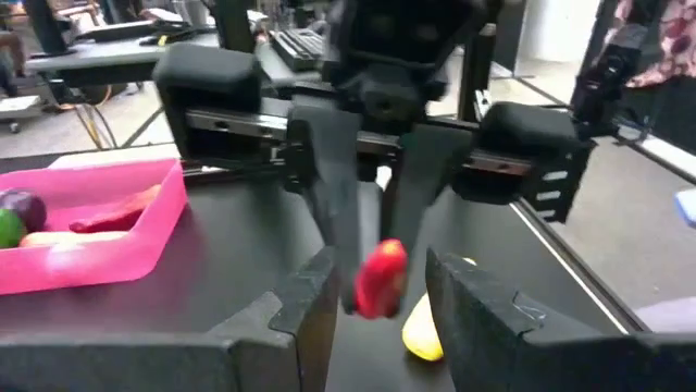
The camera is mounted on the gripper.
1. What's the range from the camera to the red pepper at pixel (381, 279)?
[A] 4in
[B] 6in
A
